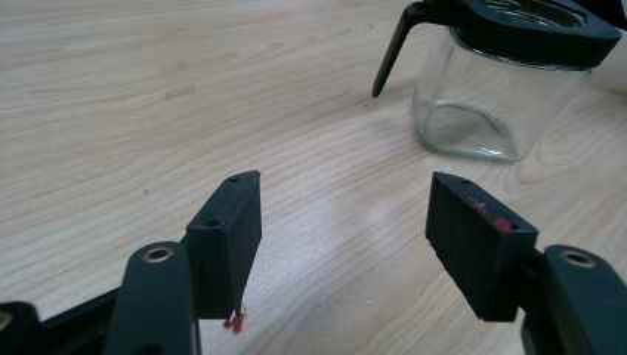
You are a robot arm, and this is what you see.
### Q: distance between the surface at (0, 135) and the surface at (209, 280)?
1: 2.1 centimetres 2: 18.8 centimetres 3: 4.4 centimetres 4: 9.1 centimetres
2

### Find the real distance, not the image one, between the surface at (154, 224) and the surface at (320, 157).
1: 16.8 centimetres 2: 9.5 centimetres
2

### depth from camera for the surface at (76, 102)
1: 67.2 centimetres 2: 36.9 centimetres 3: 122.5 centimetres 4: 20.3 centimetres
4

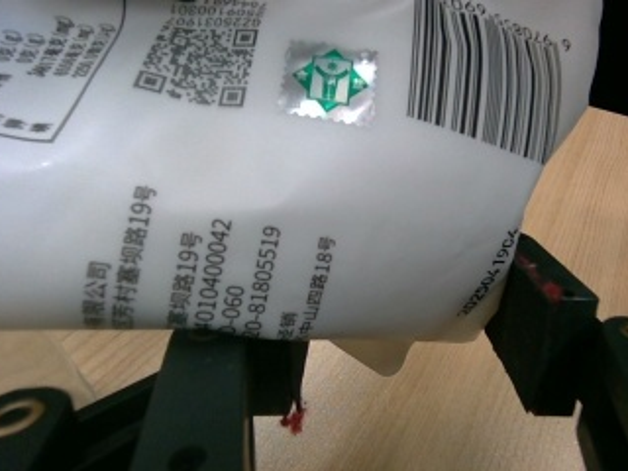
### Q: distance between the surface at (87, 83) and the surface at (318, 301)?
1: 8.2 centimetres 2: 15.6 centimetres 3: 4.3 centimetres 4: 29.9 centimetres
3

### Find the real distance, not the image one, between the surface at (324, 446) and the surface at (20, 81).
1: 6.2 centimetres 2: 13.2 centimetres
2

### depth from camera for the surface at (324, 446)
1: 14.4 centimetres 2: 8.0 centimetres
1

